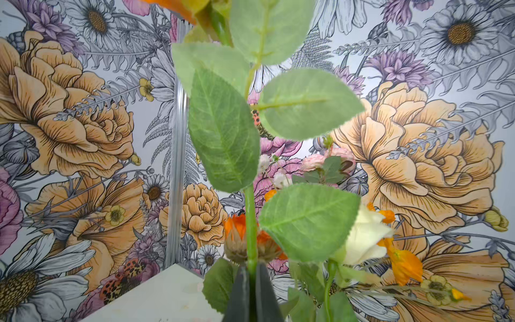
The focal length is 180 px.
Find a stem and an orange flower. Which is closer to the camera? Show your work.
Stem: pixel (333, 265), depth ≈ 17.2 cm
Orange flower: pixel (406, 264), depth ≈ 26.4 cm
Depths: 17.2 < 26.4
Closer to the camera: stem
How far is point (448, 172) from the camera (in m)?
0.401
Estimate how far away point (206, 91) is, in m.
0.084
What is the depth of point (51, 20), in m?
0.412
